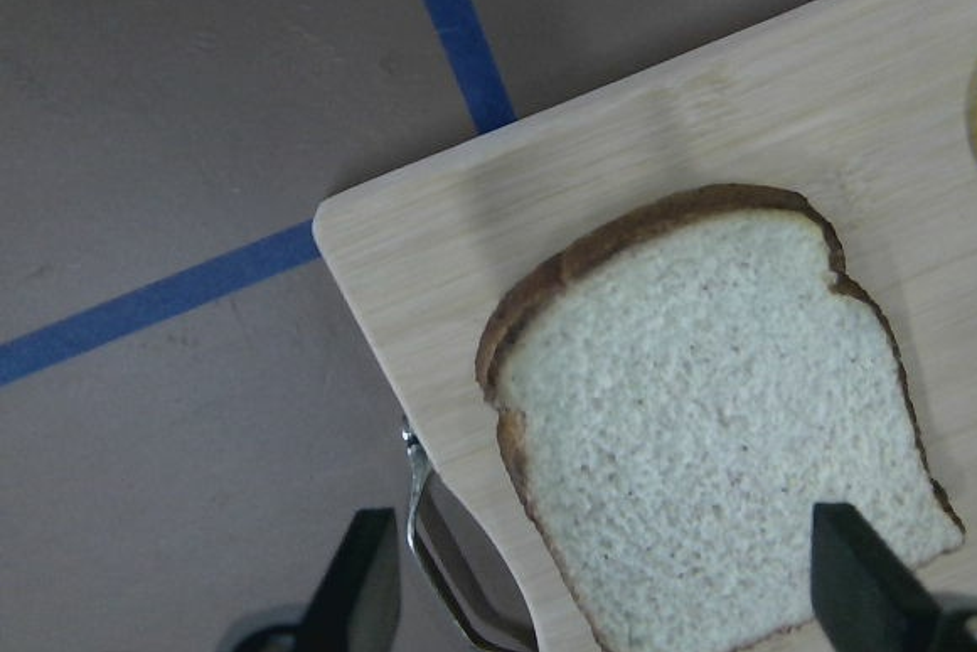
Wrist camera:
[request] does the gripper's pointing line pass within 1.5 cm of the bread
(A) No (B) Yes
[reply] (A) No
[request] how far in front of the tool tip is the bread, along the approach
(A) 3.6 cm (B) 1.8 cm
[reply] (A) 3.6 cm
